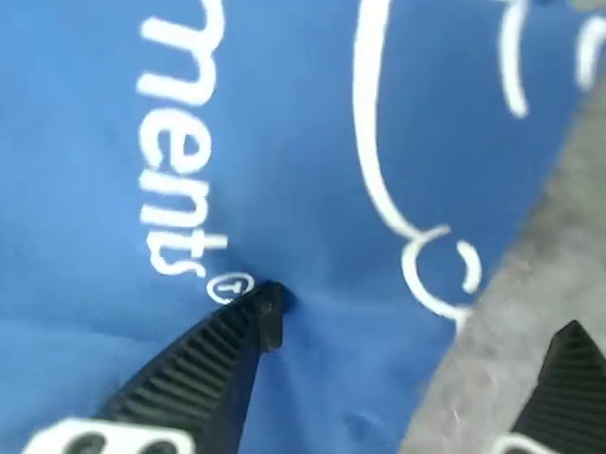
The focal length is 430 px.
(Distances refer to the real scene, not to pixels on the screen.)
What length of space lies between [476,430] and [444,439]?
0.48 inches

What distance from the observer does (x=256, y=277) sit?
12.9cm

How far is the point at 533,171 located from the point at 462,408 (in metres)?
0.092

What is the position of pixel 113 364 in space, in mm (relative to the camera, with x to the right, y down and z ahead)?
(-61, 45, 142)

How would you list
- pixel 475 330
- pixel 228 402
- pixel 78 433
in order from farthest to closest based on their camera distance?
pixel 475 330, pixel 228 402, pixel 78 433

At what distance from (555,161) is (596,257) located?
3.6cm

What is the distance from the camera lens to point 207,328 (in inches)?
4.23

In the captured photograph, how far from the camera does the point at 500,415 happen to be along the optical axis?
157mm

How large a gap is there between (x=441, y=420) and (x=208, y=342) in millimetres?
101

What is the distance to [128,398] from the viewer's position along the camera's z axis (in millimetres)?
86

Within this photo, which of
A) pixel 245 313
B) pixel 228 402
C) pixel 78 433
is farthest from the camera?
pixel 245 313

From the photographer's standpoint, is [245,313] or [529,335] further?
[529,335]

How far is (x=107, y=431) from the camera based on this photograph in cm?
7.3

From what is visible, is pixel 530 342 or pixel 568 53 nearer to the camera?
pixel 568 53

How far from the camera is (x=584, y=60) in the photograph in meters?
0.098

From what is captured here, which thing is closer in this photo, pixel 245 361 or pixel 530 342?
pixel 245 361

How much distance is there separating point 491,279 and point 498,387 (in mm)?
48

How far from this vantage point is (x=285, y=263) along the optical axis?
12.5cm

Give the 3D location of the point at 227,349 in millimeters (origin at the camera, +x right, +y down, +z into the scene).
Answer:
(-18, 29, 102)

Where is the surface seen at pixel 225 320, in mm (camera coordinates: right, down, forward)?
(-20, 24, 111)

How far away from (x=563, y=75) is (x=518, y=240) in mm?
45

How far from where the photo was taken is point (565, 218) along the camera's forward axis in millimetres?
118

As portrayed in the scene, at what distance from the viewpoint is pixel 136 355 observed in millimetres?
142
